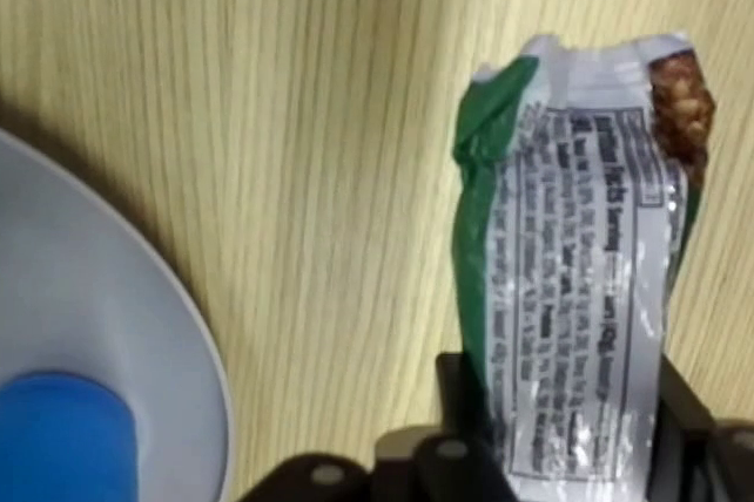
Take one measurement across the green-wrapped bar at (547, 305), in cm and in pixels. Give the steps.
Physical size ~ 3.3 cm
Edge pixels: (457, 297), (666, 317)
Size in pixels = sqrt((666 - 457)**2 + (317 - 297)**2) = 210 px
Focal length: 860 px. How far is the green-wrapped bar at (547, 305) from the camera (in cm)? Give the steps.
Distance = focal length * physical size / size in pixels = 860 * 3.3 / 210 = 13.5 cm
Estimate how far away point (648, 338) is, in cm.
13.4
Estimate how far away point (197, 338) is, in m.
0.31
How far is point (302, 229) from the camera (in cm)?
29.6
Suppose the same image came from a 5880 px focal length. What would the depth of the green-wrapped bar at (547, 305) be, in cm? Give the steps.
Distance = focal length * physical size / size in pixels = 5880 * 3.3 / 210 = 92.4 cm
